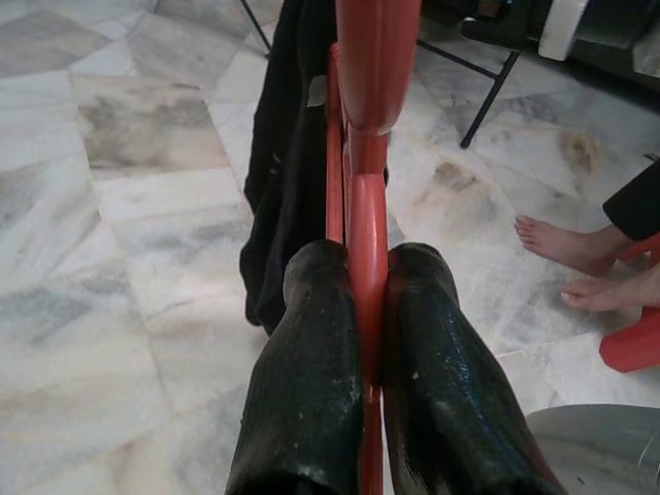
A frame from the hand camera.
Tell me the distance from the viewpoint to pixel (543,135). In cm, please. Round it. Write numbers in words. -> One hundred eighteen centimetres.
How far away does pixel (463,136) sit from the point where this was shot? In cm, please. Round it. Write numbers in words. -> One hundred fourteen centimetres.
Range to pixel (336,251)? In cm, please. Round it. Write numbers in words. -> Nine centimetres.
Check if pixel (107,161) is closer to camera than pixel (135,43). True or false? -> True.
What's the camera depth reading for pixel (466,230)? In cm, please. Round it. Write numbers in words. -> One hundred centimetres.
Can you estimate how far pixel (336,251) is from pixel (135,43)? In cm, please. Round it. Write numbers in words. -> One hundred thirty-three centimetres.
